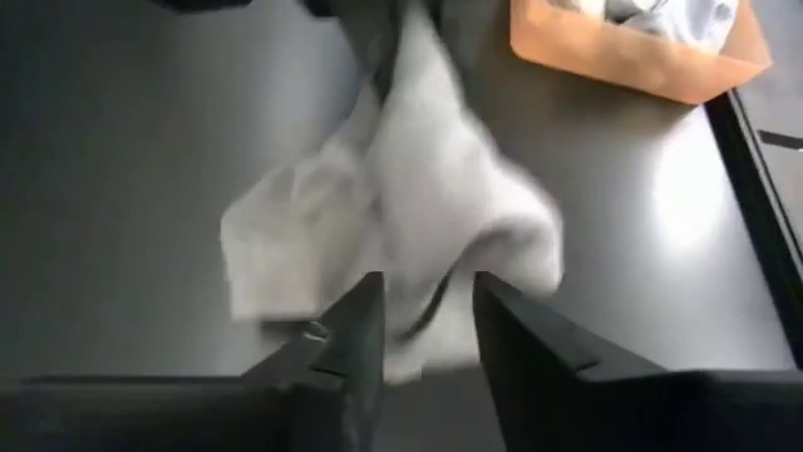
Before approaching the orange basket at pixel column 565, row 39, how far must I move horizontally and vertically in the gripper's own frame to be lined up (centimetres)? Aligning the claw with the orange basket at pixel column 565, row 39 in gripper coordinates takes 15.0 centimetres right and 8.4 centimetres up.
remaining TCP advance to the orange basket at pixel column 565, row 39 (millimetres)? 335 millimetres forward.
